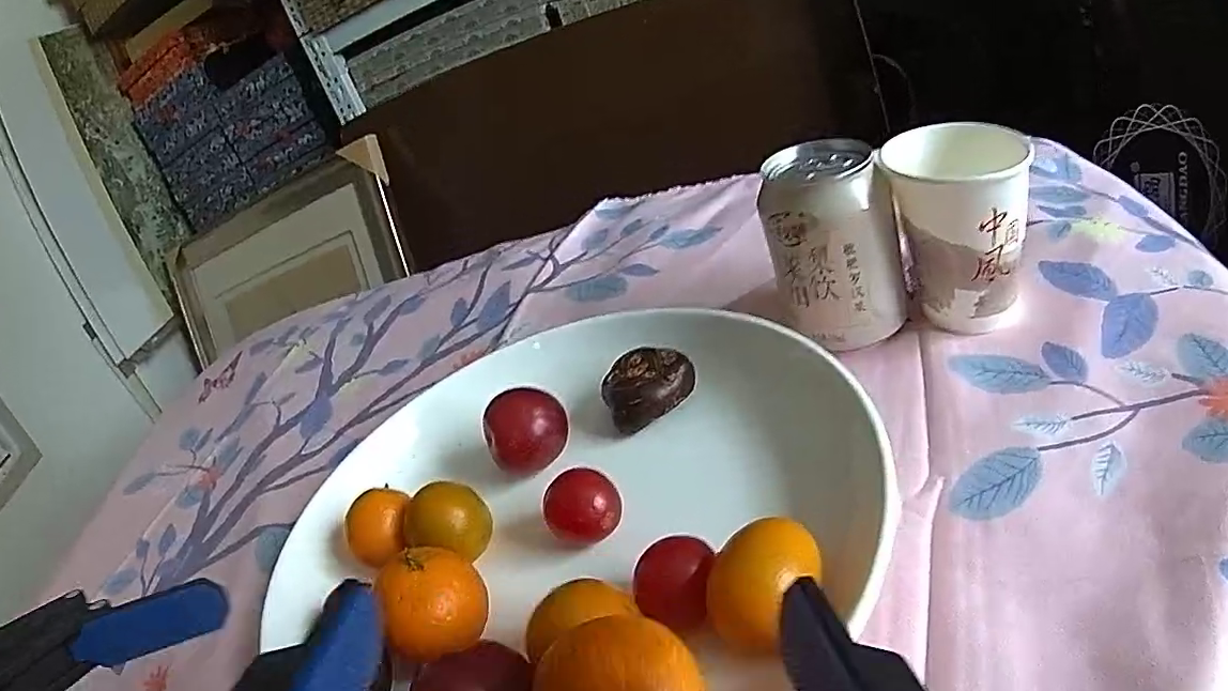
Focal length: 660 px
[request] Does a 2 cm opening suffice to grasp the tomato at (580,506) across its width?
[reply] No.
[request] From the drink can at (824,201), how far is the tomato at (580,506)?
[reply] 16.2 cm.
